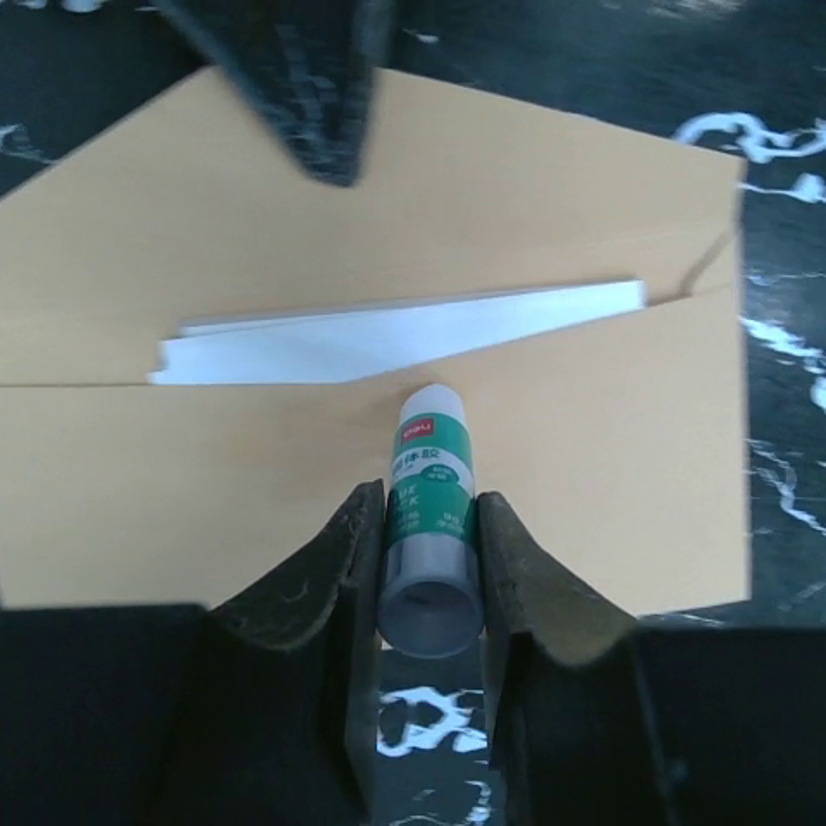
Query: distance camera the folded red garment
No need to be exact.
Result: I don't see any folded red garment in this image.
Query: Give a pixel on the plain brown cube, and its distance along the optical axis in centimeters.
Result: I don't see any plain brown cube in this image.
